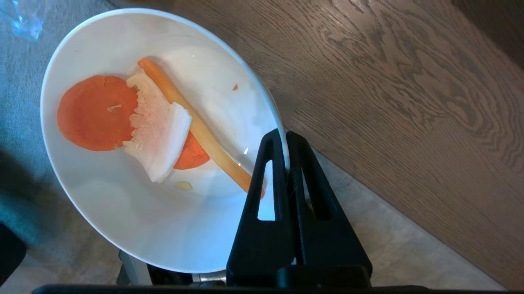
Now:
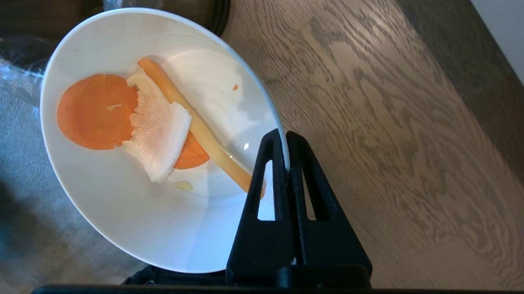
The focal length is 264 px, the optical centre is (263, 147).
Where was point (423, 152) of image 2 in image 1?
[390, 34]
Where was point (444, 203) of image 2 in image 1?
[424, 85]
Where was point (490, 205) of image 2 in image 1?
[470, 76]
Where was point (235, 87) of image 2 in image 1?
moved
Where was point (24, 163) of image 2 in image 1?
[34, 140]
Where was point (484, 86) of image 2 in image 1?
out of view
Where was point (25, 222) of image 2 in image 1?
[49, 201]
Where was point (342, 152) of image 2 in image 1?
[314, 54]
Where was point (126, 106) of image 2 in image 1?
moved
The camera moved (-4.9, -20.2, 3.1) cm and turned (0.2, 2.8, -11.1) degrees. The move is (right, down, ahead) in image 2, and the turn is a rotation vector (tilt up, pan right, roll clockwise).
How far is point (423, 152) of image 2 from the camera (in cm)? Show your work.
Same point in image 1: (390, 34)
Lens distortion: small
With the camera's turn undone = (390, 34) rotated by (-0.2, -2.8, 11.1) degrees = (393, 62)
Shift in y = 62 − 152 = -90 px
Pixels from centre = 62 − 147 = -85 px
Depth = (focal length × move down − pixels from centre × move ahead) ÷ shift = (264 × (-20.2) − (-85) × 3.1) ÷ (-90) = (-5332.8 − (-263.5)) ÷ (-90) = -5069.3 ÷ (-90) = 56.3 cm
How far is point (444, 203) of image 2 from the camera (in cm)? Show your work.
Same point in image 1: (424, 85)
Lens distortion: small
With the camera's turn undone = (424, 85) rotated by (-0.2, -2.8, 11.1) degrees = (415, 118)
Shift in y = 118 − 203 = -85 px
Pixels from centre = 118 − 147 = -29 px
Depth = (focal length × move down − pixels from centre × move ahead) ÷ shift = (264 × (-20.2) − (-29) × 3.1) ÷ (-85) = (-5332.8 − (-89.9)) ÷ (-85) = -5242.9 ÷ (-85) = 61.7 cm
